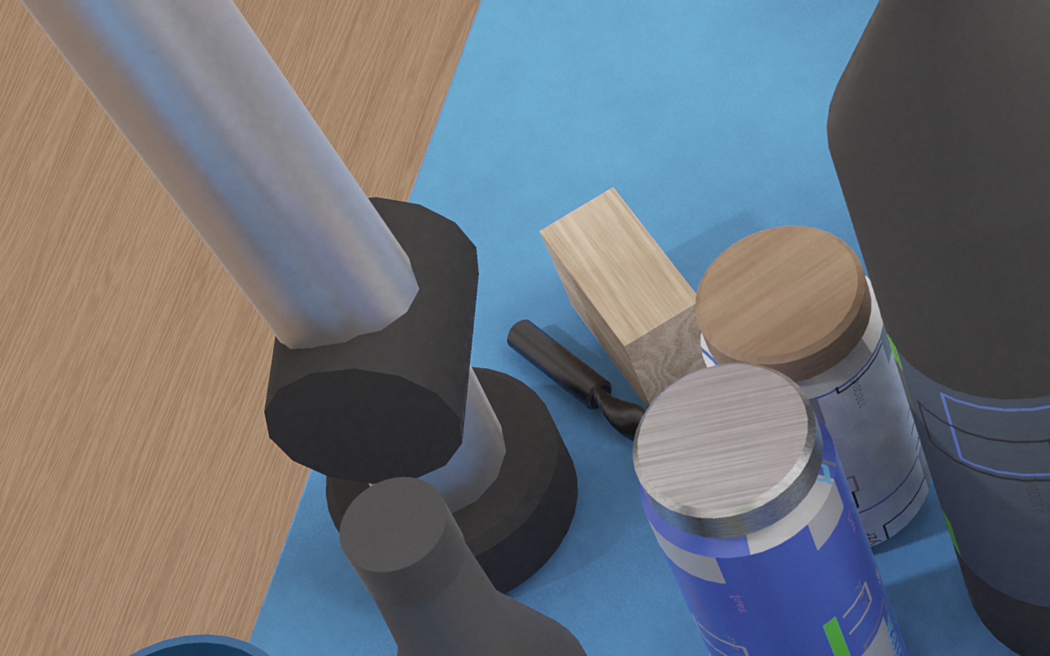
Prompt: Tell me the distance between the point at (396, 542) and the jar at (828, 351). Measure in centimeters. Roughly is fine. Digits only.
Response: 20

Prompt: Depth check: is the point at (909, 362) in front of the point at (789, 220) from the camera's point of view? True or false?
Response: true

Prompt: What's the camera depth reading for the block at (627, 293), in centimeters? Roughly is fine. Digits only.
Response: 107

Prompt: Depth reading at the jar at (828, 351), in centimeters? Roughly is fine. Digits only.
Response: 94

